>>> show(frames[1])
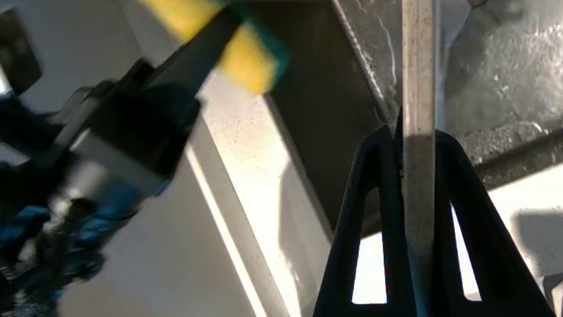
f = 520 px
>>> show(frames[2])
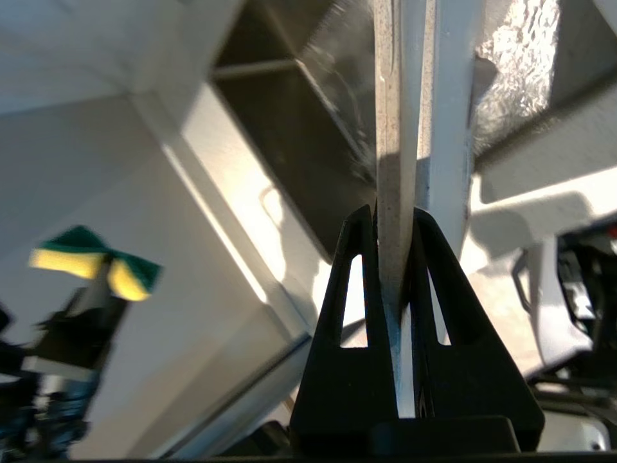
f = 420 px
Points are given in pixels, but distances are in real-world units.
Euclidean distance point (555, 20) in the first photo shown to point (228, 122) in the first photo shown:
526 millimeters
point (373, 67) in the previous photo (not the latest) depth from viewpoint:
863 millimeters
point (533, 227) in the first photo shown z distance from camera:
471 millimeters
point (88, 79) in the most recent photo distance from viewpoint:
833 millimeters
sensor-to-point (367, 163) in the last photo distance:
838 millimeters
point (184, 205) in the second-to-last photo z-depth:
895 millimeters
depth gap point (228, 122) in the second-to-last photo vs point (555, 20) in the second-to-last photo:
279 millimeters
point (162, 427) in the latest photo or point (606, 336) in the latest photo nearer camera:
point (162, 427) in the latest photo
